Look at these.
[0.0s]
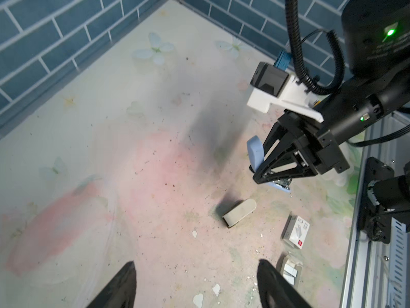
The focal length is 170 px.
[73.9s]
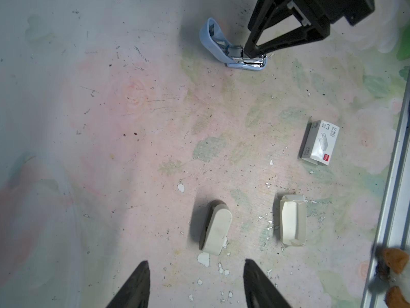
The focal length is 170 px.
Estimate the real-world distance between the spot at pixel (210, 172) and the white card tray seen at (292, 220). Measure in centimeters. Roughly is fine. 14
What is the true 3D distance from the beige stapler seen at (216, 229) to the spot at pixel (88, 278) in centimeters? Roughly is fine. 19
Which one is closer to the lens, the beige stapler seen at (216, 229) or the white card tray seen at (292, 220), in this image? beige stapler
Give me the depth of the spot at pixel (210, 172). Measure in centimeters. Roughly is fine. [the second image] 25
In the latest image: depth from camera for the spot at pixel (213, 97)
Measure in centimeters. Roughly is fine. 26
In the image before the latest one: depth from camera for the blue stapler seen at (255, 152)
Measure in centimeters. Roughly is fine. 24
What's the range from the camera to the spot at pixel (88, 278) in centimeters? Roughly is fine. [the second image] 22
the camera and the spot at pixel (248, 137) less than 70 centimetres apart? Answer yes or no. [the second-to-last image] Yes
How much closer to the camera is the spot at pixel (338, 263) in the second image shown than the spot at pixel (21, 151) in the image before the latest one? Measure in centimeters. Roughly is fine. 5
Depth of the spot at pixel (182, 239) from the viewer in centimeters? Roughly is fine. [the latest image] 24
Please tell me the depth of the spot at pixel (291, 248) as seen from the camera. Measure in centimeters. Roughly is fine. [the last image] 25
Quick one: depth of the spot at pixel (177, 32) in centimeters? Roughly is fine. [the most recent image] 26
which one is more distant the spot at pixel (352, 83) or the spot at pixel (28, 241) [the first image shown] spot at pixel (28, 241)
